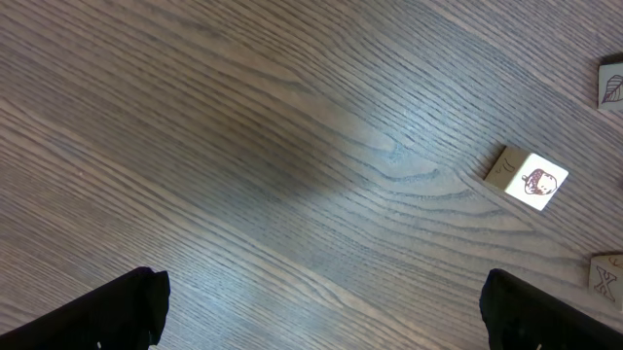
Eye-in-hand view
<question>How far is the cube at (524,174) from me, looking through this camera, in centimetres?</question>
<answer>That's 20.6 cm.</answer>
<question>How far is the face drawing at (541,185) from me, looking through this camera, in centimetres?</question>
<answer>That's 20.6 cm.</answer>
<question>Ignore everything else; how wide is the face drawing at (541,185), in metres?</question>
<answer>Best guess: 0.020 m.</answer>
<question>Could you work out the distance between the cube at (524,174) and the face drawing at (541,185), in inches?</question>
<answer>0.6 in</answer>
